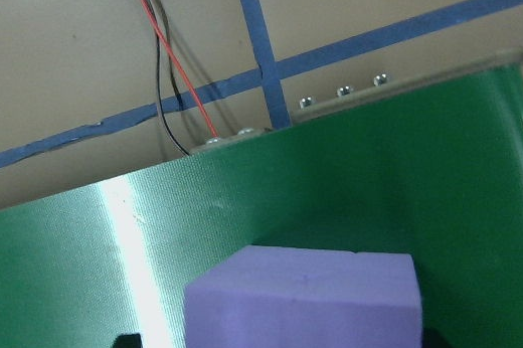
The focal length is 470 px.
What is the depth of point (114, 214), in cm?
19.7
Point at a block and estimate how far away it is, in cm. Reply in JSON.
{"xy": [304, 337], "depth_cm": 12.3}
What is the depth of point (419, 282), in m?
0.163
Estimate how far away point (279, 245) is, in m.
0.176
